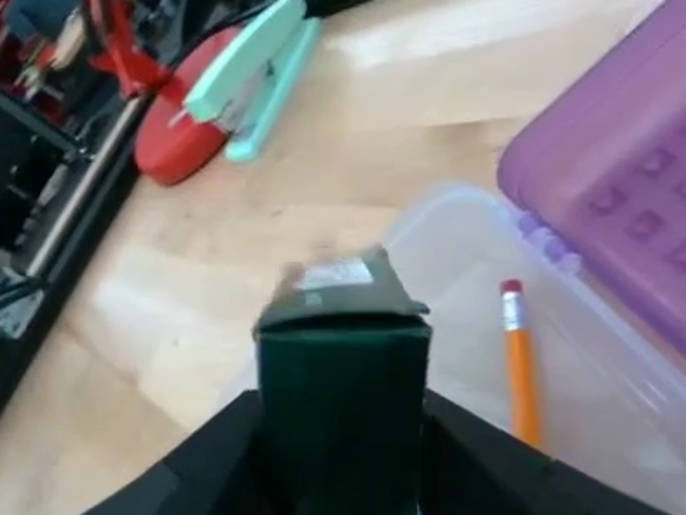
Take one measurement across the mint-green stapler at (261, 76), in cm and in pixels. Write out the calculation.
True size ≈ 5.4 cm
Opposite edges: (221, 55), (290, 92)
Size in the image = √((290 − 221)² + (92 − 55)²) = 78 px
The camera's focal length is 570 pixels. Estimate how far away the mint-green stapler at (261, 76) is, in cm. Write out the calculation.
Distance from the camera = focal length × true size ÷ size in the image = 570 × 5.4 ÷ 78 = 39.5 cm
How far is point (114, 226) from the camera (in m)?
0.53
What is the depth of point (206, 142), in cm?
43.3
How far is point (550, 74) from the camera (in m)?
0.24
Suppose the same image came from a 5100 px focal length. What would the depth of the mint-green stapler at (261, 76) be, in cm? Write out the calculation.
Distance from the camera = focal length × true size ÷ size in the image = 5100 × 5.4 ÷ 78 = 353.1 cm
